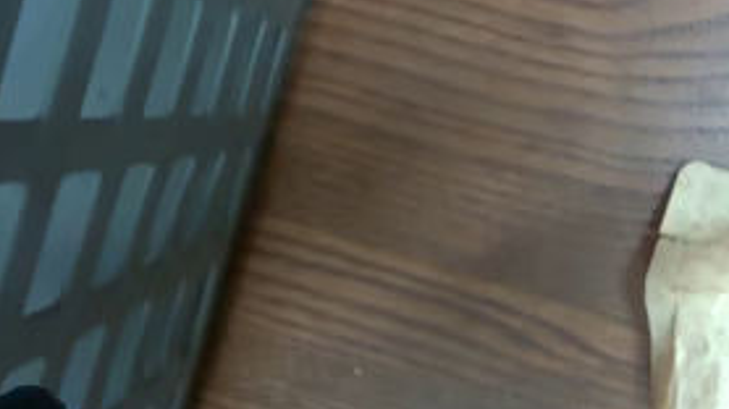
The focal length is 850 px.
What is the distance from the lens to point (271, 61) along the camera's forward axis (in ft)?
0.886

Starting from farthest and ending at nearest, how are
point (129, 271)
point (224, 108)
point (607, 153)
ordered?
point (607, 153)
point (224, 108)
point (129, 271)

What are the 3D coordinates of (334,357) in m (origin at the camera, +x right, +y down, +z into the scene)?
(-0.009, 0.052, 0.300)

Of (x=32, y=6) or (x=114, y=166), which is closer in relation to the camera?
(x=32, y=6)

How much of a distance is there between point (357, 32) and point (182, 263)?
3.78 inches

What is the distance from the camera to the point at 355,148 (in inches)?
11.48

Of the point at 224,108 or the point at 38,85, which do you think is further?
the point at 224,108

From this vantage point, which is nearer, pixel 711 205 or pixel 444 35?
pixel 711 205

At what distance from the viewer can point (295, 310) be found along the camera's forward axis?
0.302m

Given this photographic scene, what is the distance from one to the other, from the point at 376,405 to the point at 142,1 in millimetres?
173

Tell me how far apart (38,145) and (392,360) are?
16.8 cm

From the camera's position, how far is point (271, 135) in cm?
30.0

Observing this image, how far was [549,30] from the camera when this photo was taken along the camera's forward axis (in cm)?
27.0

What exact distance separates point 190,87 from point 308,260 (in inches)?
4.05

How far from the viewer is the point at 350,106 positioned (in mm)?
291

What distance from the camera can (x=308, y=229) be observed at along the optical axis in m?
0.299

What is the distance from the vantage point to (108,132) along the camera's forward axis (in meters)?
0.177

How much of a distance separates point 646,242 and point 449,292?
6.7 cm

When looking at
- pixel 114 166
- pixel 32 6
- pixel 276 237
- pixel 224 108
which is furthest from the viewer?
pixel 276 237

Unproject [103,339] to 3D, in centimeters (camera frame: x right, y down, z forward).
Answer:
(-6.0, 3.1, 21.3)

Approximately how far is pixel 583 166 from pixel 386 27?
80 millimetres

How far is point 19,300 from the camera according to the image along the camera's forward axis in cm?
16.5

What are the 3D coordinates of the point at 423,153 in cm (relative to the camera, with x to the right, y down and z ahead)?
(2.0, -1.7, 28.5)
